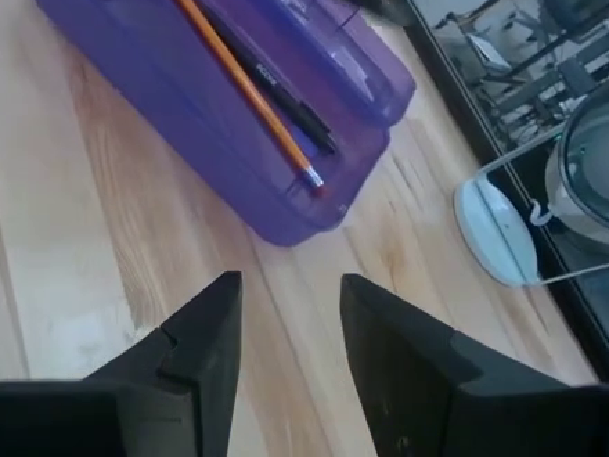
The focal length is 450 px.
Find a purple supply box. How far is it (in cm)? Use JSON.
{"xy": [176, 103], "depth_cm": 22.1}
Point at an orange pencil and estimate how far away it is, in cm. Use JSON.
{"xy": [186, 2], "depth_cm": 30.5}
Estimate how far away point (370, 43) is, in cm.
43.0
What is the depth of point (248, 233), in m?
0.254
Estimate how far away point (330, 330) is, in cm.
25.6
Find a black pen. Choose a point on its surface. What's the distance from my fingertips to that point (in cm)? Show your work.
Where the fingertips would meet: pixel (294, 289), depth ~ 10.9 cm
Black pen: pixel (299, 112), depth ~ 31.7 cm
Forward = object depth - fingertip depth = 31.7 - 10.9 = 20.8 cm
Right of the fingertips ~ 2.4 cm
Down from the fingertips ~ -8.9 cm
Straight-line distance = sqrt(forward**2 + right**2 + down**2) = sqrt(20.8**2 + 2.4**2 + (-8.9)**2) = 22.8 cm
